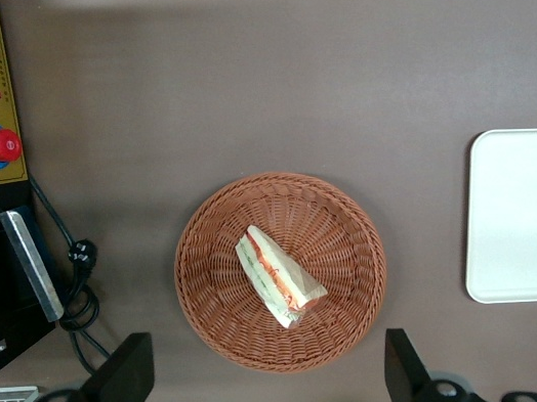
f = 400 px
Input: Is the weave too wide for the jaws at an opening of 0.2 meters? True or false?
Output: True.
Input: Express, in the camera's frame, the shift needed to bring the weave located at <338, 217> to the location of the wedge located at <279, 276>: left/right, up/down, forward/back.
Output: Left: 0.079 meters, down: 0.074 meters and back: 0.060 meters.
